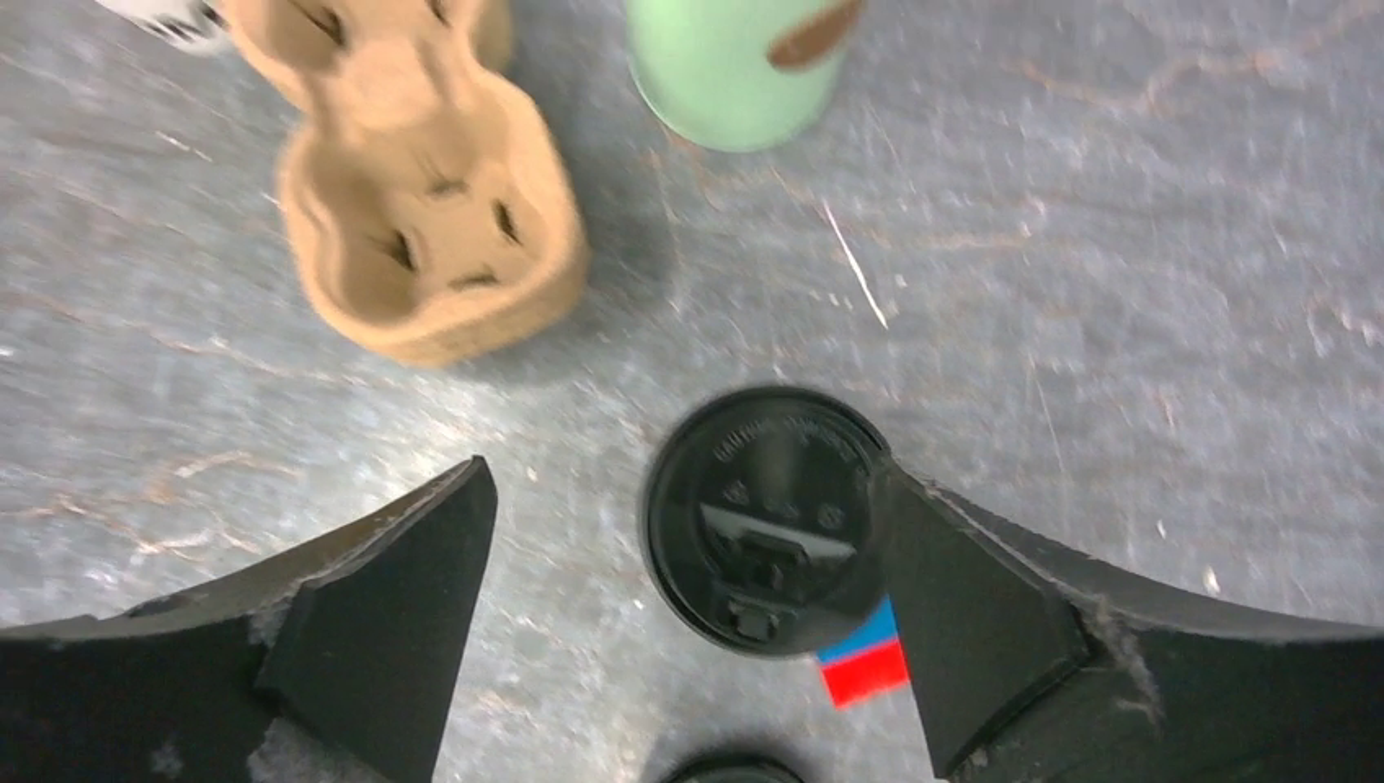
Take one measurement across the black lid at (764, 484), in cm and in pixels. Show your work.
Actual size ≈ 8.4 cm
Edge pixels: (759, 655), (767, 387)
Size in pixels = √((767 - 759)² + (655 - 387)²) = 268 px
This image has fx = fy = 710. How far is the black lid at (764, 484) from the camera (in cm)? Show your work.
Depth = focal length × actual size / size in pixels = 710 × 8.4 / 268 = 22.3 cm
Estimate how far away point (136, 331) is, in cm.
34.6
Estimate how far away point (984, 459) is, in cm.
34.4
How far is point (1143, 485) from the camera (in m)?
0.344
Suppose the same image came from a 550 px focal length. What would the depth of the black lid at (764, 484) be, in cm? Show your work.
Depth = focal length × actual size / size in pixels = 550 × 8.4 / 268 = 17.2 cm
